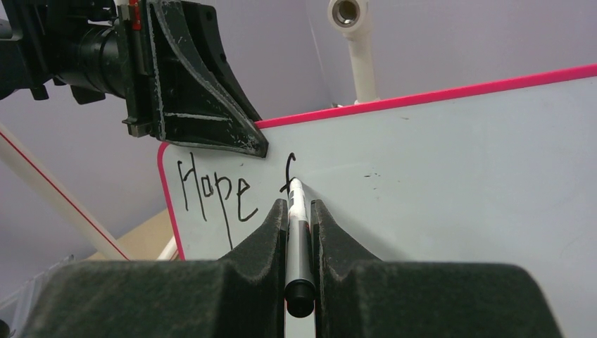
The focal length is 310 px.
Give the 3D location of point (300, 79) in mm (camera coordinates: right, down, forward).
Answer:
(-11, -250, 814)

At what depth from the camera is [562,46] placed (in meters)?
0.388

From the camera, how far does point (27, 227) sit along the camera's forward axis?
59.3 cm

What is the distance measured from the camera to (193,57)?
21.3cm

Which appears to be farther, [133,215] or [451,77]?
[133,215]

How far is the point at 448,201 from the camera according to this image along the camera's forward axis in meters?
0.184

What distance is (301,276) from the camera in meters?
0.092

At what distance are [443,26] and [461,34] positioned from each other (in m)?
0.033

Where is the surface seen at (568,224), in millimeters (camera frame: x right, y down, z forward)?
(141, 27, 161)

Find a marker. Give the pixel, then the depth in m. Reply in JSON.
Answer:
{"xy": [297, 212], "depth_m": 0.146}

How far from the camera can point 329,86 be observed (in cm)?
85.8

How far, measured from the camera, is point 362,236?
0.211m

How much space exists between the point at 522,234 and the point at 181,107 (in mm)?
237

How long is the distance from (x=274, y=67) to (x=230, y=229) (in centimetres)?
59.3

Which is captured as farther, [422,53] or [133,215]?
[133,215]

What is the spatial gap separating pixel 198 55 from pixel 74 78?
11.7 cm

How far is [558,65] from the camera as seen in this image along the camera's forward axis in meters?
0.401

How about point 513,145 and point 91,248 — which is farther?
point 91,248
